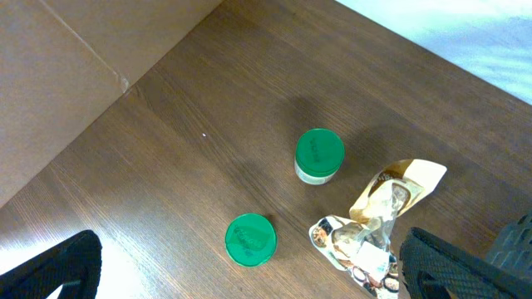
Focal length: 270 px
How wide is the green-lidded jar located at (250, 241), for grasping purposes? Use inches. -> Around 2.6 in across.
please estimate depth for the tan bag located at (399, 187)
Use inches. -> It's about 14.8 in away.
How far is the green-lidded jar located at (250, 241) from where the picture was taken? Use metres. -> 0.342 m from the camera.
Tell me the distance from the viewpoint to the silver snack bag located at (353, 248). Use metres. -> Roughly 0.353 m.
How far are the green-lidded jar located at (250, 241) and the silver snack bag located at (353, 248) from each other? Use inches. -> Estimated: 5.3 in.
